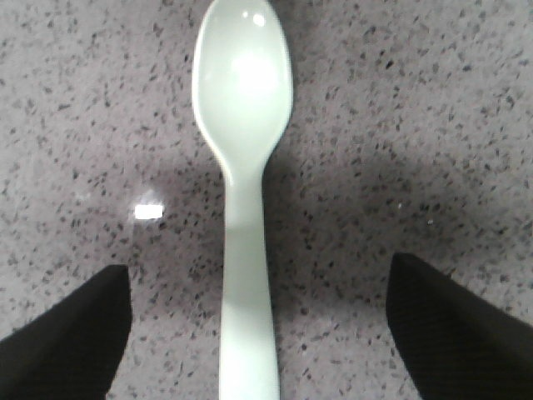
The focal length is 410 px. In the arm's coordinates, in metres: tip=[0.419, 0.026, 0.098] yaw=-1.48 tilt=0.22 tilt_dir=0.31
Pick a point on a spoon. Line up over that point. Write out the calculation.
Spoon: at (241, 67)
Where the gripper would land: (259, 263)
Gap right in the picture ≈ -0.007 m
Gap up in the picture ≈ 0.064 m
Picture right, in the arm's axes = (cos(yaw), sin(yaw)) = (cos(-1.48), sin(-1.48)) = (0.091, -0.996)
Picture up, in the arm's axes = (-sin(yaw), cos(yaw)) = (0.996, 0.091)
Move = gap right × picture right + gap up × picture up = -0.007 × (0.091, -0.996) + 0.064 × (0.996, 0.091) = (0.063, 0.013) m
Goal = tip + move = (0.419, 0.026) + (0.063, 0.013) = (0.482, 0.039) m
Distance to move = √(0.063² + 0.013²) = 0.064 m
Lined up already (within 0.02 m)? 0.064 ≥ 0.02, so no
